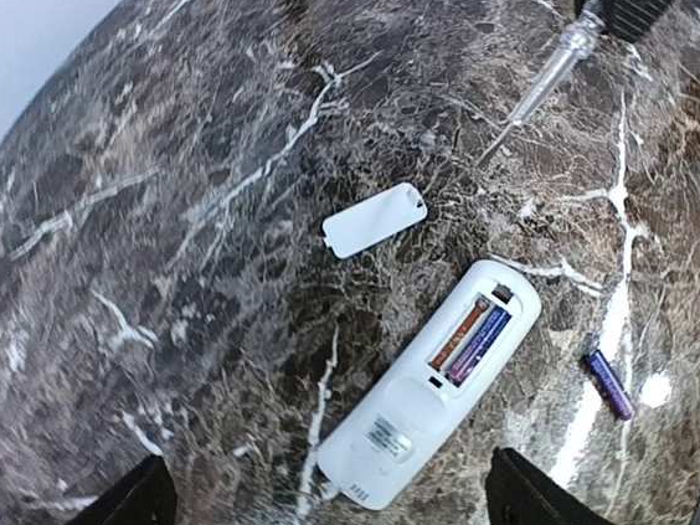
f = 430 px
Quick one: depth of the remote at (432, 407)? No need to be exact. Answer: About 19 cm.
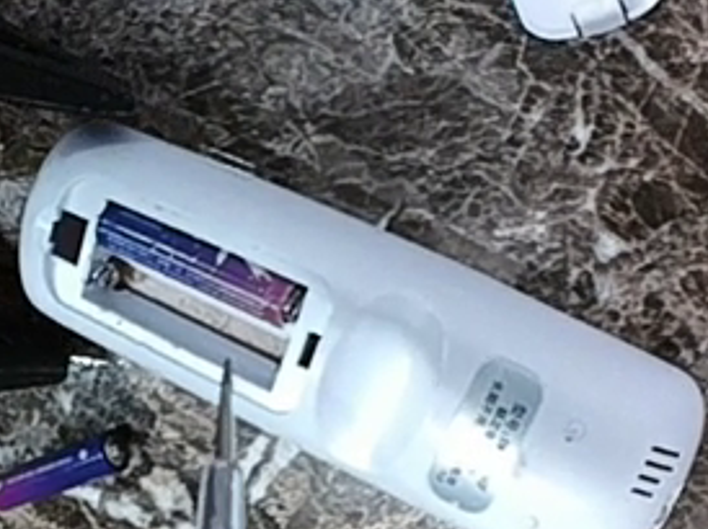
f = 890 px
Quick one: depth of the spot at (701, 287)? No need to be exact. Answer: About 15 cm.
